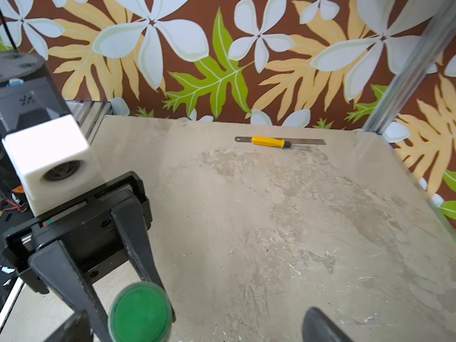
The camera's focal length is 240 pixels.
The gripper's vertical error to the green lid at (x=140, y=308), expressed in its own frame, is 1 in down.
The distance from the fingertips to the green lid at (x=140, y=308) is 2 in.
